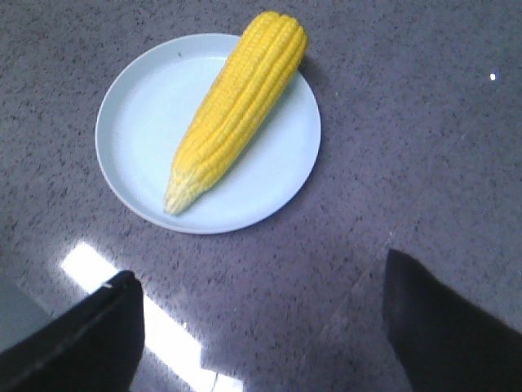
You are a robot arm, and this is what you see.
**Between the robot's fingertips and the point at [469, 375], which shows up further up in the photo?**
The robot's fingertips are further up in the photo.

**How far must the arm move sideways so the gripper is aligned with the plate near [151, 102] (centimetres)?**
Just about 10.0 cm left.

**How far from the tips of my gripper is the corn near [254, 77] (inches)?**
Roughly 8.7 in.

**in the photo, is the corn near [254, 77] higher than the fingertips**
Yes.

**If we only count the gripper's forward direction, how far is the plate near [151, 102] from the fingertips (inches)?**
Estimated 10.3 in.

